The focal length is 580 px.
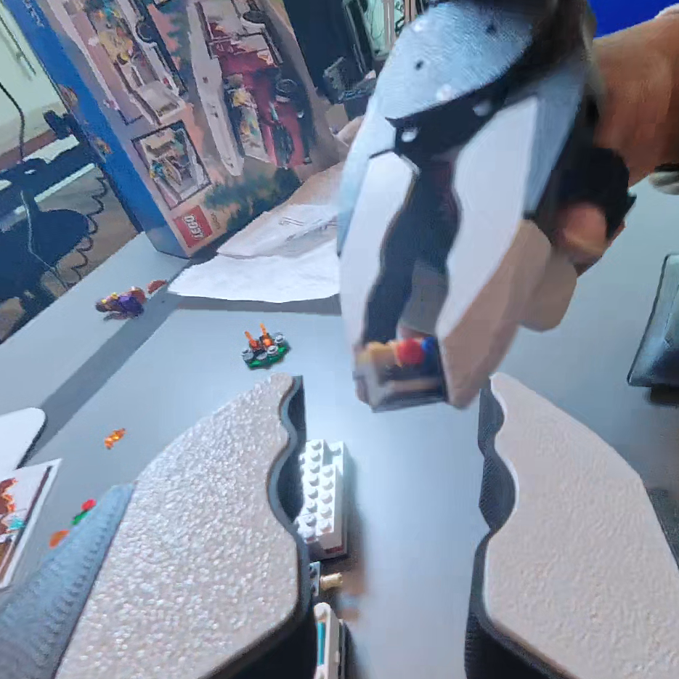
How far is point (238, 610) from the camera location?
0.07m

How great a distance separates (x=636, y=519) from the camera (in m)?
0.08

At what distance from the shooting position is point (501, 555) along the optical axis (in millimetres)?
75

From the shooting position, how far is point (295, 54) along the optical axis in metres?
0.66

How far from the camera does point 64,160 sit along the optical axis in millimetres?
2098

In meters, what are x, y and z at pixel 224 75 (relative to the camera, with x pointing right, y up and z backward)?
(-0.102, 0.240, -0.612)

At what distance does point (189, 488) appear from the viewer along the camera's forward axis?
9.2 cm

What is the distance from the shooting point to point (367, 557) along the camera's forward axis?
0.784ft

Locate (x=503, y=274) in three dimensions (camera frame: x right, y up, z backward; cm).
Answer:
(4.8, 1.7, -16.5)

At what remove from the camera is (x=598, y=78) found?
6.85 inches

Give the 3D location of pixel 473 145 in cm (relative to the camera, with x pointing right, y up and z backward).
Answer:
(4.4, 5.9, -19.2)

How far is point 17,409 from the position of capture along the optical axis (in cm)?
47.2
